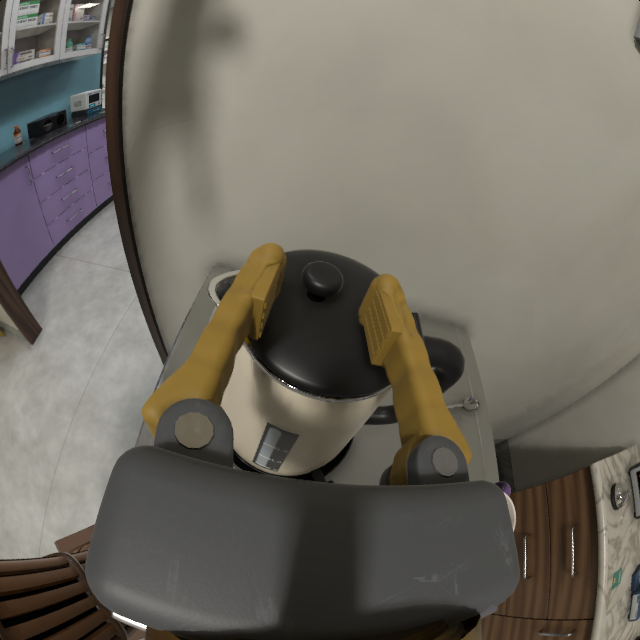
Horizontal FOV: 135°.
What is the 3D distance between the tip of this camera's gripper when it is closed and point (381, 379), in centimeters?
5.9

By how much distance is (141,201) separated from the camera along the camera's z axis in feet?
1.208

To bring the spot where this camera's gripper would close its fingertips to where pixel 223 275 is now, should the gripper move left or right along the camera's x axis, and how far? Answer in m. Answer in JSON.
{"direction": "left", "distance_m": 0.066}

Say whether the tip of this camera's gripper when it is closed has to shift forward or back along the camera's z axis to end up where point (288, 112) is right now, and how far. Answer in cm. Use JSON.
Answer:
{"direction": "forward", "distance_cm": 13.6}

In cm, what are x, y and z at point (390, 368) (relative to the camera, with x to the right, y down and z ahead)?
(2.9, 2.0, 10.7)

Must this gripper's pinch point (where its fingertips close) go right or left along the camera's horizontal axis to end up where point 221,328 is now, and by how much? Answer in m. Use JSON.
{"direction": "left", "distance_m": 0.033}

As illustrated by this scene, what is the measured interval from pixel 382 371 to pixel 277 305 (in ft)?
0.229

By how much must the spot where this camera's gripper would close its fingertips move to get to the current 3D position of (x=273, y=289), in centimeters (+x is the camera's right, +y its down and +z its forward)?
(-2.2, 0.5, -2.1)

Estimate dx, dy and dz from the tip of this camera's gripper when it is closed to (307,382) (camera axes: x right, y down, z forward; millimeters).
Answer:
(-9, 48, -3)

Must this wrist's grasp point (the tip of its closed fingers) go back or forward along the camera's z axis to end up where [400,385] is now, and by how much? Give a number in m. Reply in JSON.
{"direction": "back", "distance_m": 0.038}

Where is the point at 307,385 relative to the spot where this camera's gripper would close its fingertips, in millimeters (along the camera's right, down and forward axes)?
(-9, 50, -3)

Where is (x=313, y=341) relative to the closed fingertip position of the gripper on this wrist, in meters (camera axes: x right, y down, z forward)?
(-0.006, 0.029, 0.008)

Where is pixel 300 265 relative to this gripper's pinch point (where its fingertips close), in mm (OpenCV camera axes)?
(-15, -19, 45)

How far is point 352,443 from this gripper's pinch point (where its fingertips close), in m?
0.271

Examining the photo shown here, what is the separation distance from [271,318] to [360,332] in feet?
0.167

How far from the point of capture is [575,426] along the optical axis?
2.723ft

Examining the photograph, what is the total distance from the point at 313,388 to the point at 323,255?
0.103 meters

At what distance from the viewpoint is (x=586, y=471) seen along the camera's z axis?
415 mm

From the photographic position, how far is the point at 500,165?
28.3 cm

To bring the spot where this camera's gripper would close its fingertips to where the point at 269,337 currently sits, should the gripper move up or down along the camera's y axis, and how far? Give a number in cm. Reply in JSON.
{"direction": "down", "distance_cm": 2.7}
